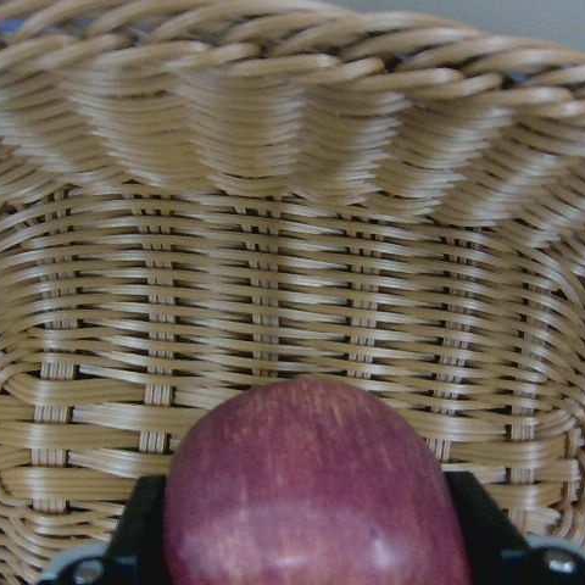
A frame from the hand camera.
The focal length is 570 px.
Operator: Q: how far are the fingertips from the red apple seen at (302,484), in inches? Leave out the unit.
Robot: 1.6
